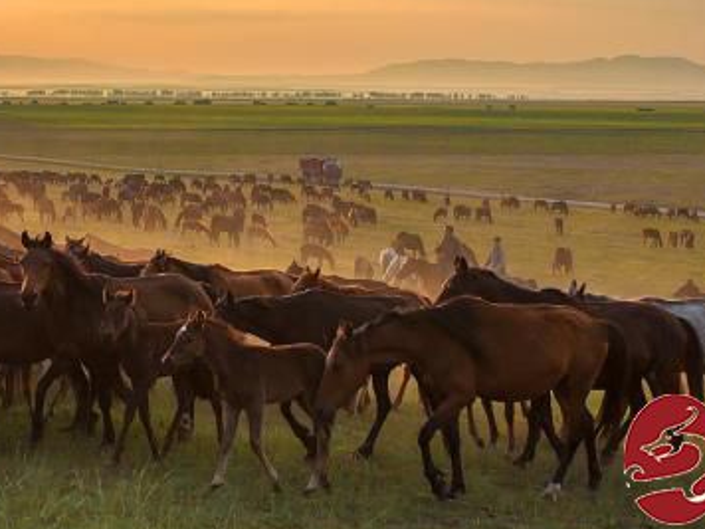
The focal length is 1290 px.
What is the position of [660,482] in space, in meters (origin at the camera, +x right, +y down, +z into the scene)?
(2.59, 1.84, 11.17)

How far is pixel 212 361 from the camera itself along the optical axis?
1040 cm

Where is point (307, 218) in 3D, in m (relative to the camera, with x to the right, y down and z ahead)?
(-1.27, -1.29, 36.64)

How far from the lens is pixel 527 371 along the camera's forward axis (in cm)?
1036

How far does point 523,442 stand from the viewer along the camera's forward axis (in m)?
13.1

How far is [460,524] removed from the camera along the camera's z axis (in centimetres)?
956

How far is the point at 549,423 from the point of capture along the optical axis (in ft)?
36.5

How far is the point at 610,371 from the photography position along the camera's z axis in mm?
11455

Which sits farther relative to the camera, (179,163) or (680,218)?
(179,163)

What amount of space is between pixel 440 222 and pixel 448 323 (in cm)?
3183

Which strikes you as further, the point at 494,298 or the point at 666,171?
the point at 666,171

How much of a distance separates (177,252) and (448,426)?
76.4ft

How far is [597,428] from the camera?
11.9m

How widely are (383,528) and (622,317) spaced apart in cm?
401

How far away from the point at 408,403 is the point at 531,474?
3.56 meters

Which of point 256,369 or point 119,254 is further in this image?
point 119,254

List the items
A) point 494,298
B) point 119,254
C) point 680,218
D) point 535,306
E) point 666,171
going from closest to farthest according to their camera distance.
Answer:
1. point 535,306
2. point 494,298
3. point 119,254
4. point 680,218
5. point 666,171

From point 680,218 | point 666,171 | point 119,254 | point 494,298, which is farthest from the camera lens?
point 666,171

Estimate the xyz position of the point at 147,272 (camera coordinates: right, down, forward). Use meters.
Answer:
(-2.35, 0.09, 14.67)

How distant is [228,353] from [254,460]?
115 cm

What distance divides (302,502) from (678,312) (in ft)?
17.5

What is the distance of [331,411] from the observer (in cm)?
1032

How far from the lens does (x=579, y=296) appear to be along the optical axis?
43.2ft
